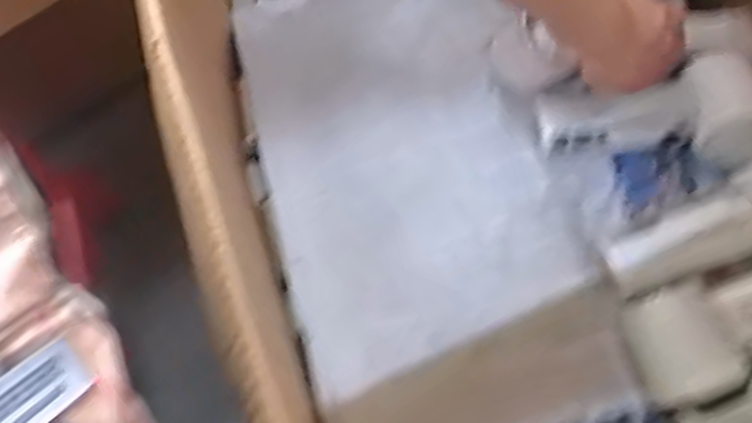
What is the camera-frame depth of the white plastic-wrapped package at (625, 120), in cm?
57.7
